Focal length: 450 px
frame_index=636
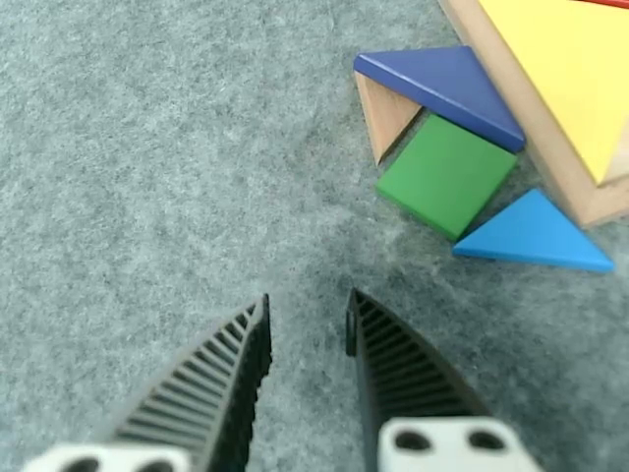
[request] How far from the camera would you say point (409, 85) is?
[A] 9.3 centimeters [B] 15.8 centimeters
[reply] [B]
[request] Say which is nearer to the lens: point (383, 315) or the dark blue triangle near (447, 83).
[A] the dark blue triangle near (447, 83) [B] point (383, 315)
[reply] [B]
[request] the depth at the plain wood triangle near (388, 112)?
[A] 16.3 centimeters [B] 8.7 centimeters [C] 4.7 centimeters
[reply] [A]
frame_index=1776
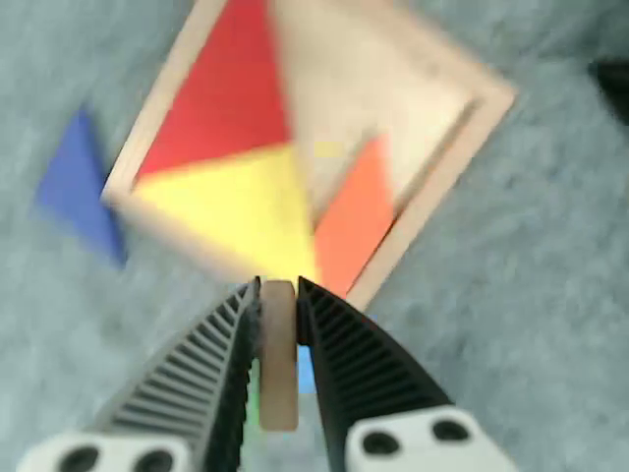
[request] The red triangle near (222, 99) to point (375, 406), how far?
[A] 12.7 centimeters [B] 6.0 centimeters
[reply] [A]
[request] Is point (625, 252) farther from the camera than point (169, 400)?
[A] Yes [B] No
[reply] [A]
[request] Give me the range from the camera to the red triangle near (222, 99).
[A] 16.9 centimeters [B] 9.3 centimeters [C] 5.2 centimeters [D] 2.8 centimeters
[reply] [A]
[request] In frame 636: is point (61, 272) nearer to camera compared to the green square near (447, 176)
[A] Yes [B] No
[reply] [B]
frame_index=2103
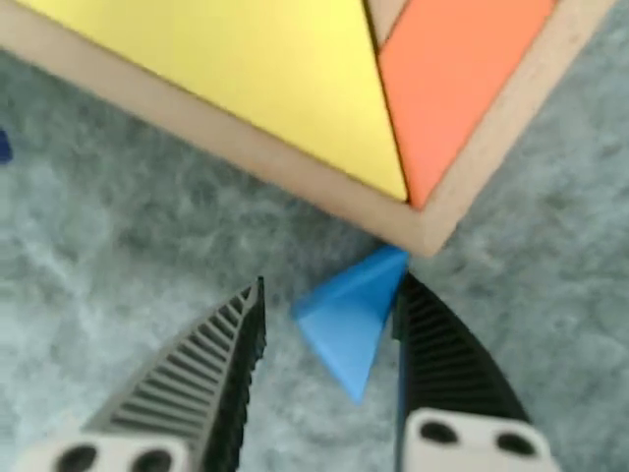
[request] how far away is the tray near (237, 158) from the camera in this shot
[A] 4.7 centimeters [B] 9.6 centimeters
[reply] [B]
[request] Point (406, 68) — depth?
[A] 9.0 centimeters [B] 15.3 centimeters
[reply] [A]
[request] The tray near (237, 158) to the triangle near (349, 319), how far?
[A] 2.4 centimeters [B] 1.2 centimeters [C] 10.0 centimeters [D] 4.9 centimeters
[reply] [D]
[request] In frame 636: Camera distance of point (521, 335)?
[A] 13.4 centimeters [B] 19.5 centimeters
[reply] [A]
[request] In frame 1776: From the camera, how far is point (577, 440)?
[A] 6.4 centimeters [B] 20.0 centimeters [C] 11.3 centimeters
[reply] [B]
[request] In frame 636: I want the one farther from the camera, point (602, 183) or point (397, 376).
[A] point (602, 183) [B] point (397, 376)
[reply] [A]
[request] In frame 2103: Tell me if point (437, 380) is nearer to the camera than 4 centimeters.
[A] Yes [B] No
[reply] [B]
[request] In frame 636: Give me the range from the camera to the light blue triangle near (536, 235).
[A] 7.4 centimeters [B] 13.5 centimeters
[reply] [B]
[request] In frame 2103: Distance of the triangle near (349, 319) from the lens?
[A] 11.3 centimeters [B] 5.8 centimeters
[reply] [A]
